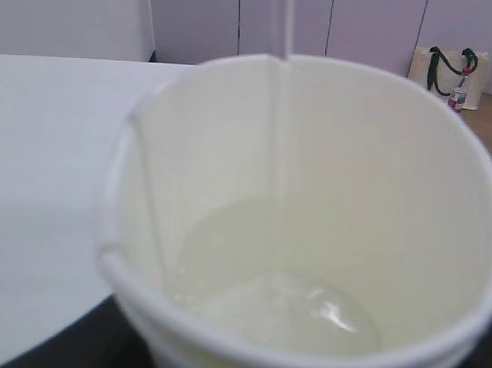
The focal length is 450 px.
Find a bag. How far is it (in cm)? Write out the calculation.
Position in the image: (436, 68)
Edge pixels: (411, 63), (485, 83)
Size in the image = √((485 - 411)² + (83 - 63)²) = 77 px
True size ≈ 33.0 cm
Distance = focal length · true size / size in the image = 450 · 33.0 / 77 = 192.9 cm
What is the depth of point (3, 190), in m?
0.291
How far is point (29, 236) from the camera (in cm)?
26.0
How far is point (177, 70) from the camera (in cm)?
45.9
